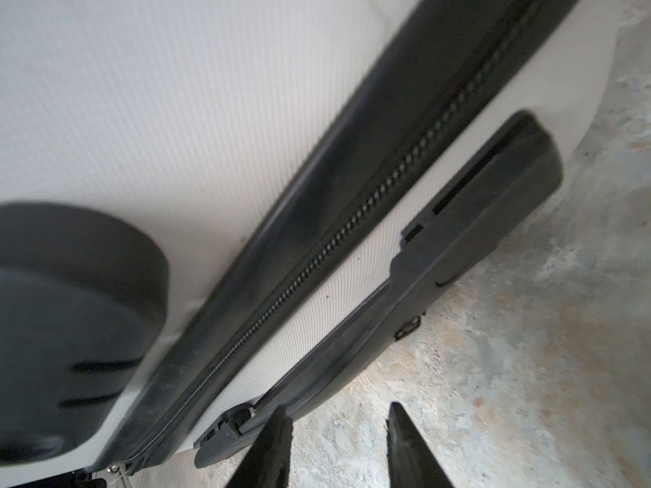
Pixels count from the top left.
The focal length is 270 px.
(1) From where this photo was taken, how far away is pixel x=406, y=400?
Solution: Close to 15.1 centimetres.
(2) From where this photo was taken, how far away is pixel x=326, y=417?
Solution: Close to 19.1 centimetres.
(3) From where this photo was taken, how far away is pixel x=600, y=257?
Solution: Close to 10.7 centimetres.
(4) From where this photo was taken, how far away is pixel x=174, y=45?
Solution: Close to 4.1 centimetres.
